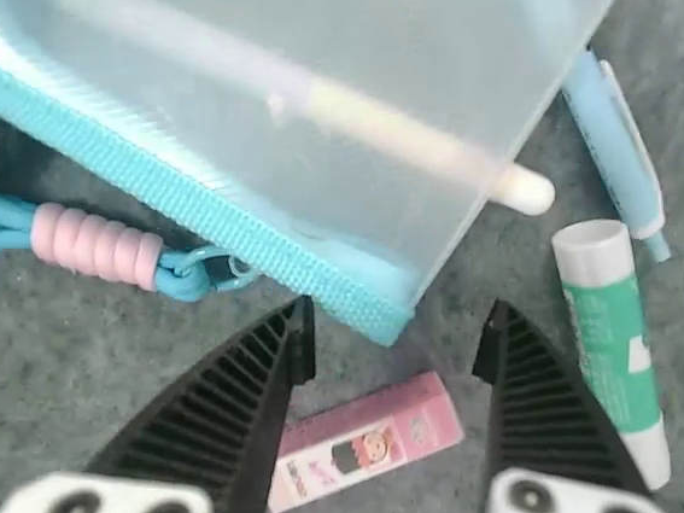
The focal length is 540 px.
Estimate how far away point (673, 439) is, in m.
0.18
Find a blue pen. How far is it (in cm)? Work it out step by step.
Pixel: (615, 145)
Edges: (578, 59), (665, 260)
Size in the image = sqrt((665 - 578)^2 + (260 - 59)^2) = 219 px
True size: about 6.8 cm
Depth = focal length * true size / size in the image = 540 * 6.8 / 219 = 16.8 cm
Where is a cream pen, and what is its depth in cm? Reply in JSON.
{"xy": [327, 109], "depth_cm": 14.5}
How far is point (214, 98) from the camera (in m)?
0.14
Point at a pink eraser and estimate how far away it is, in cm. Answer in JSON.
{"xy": [368, 439], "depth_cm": 15.2}
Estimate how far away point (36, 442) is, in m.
0.16
